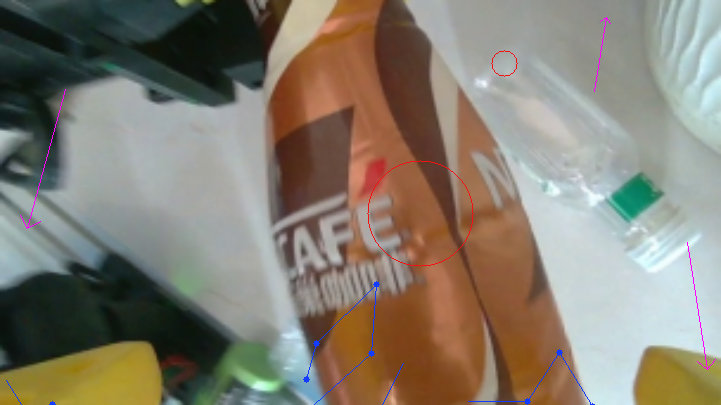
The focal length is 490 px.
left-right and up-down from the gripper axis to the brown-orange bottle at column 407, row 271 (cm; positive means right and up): +0.1, +1.9
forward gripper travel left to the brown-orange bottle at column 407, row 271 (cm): 0.6
